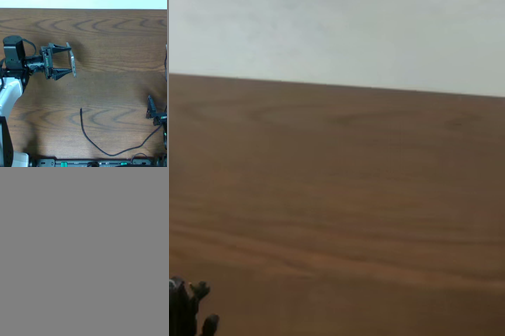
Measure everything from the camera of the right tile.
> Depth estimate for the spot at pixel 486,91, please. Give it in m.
From where the picture was taken, the spot at pixel 486,91 is about 0.592 meters away.
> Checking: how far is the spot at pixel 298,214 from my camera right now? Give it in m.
The spot at pixel 298,214 has a depth from the camera of 0.400 meters.
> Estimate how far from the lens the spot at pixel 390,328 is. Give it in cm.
Along the camera's viewing axis, the spot at pixel 390,328 is 29.2 centimeters out.
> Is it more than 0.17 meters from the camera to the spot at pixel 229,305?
yes
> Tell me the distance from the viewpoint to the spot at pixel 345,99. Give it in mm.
Measured from the camera, the spot at pixel 345,99 is 598 millimeters away.
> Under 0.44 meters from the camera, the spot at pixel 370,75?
no
